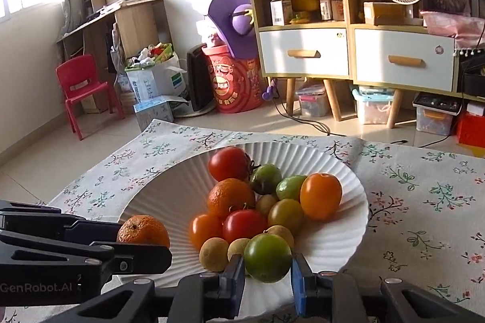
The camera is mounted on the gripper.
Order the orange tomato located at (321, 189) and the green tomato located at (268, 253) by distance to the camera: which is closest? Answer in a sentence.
Between the green tomato located at (268, 253) and the orange tomato located at (321, 189), the nearer to the camera turns out to be the green tomato.
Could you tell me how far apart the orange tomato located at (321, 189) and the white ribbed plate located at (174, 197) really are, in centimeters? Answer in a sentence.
Between the orange tomato located at (321, 189) and the white ribbed plate located at (174, 197), the distance is 11.3 cm.
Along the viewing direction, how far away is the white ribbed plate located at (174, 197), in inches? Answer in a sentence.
The white ribbed plate located at (174, 197) has a depth from the camera of 8.6 in.
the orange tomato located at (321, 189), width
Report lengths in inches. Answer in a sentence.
The breadth of the orange tomato located at (321, 189) is about 1.0 in.
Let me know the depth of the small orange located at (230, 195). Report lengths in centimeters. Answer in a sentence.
Seen from the camera, the small orange located at (230, 195) lies at a depth of 19.3 cm.
